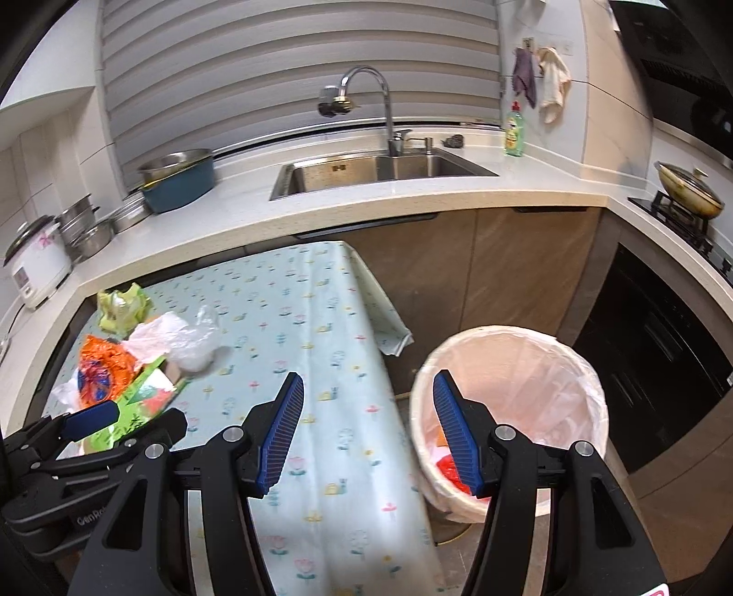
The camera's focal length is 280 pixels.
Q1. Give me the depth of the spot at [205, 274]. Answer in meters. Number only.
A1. 0.493

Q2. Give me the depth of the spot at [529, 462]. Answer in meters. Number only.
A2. 0.062

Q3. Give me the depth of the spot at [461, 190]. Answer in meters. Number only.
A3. 0.534

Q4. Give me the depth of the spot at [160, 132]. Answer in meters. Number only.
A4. 0.715

